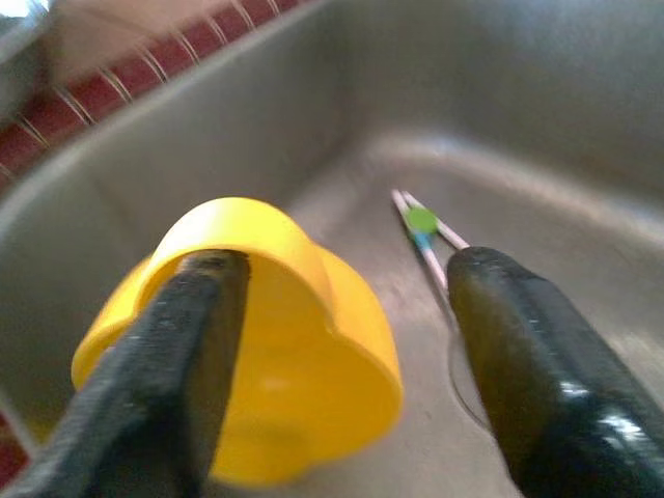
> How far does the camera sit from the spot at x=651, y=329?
~0.262m
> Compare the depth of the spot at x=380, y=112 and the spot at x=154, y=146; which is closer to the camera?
the spot at x=154, y=146
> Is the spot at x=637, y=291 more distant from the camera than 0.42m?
no
